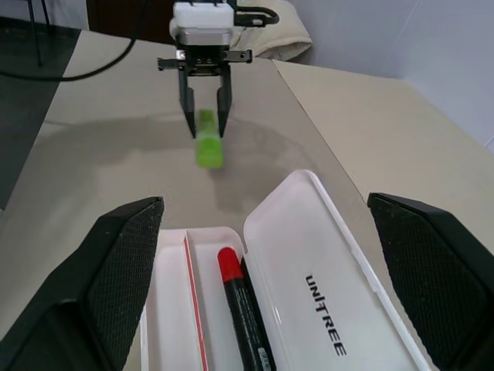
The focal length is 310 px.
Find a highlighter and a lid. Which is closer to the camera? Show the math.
Highlighter: at (208, 147), depth ≈ 31.3 cm
Lid: at (324, 286), depth ≈ 20.3 cm
Depths: 20.3 < 31.3
Answer: lid
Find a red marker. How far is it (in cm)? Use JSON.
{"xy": [238, 301], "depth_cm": 24.6}
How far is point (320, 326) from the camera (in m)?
0.199
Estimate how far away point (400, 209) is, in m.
0.084
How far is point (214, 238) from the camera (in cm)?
29.2
